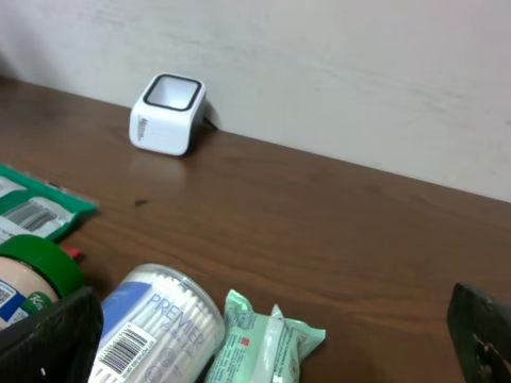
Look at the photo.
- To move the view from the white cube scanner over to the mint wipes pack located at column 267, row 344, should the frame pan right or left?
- right
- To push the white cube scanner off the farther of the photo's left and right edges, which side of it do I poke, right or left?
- left
